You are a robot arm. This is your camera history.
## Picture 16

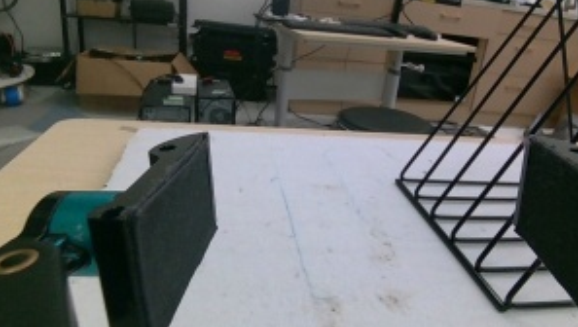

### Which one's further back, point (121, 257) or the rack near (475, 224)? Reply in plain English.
Looks like the rack near (475, 224).

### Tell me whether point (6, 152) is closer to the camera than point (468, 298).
No

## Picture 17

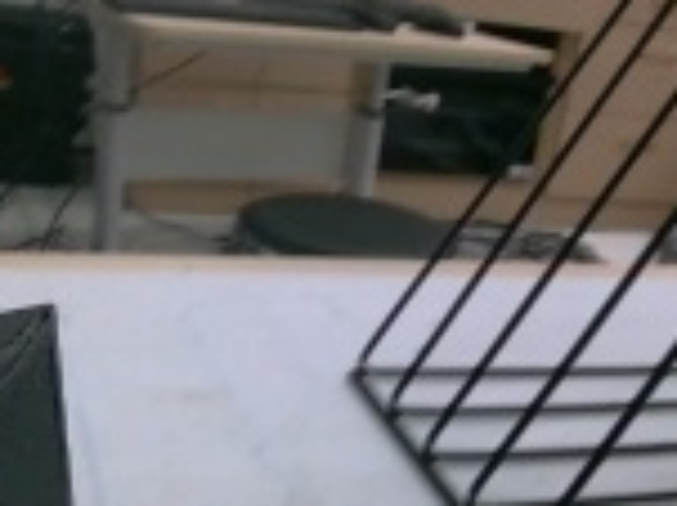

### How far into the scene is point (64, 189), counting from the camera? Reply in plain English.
The camera is 2.83m from point (64, 189).

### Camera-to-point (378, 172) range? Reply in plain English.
It's 3.02m away.

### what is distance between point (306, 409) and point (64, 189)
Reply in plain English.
approx 2.61m

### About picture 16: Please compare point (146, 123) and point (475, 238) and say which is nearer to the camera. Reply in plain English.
It's point (475, 238).

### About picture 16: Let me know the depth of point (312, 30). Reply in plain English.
Close to 1.55m.

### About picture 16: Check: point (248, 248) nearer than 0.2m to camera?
No

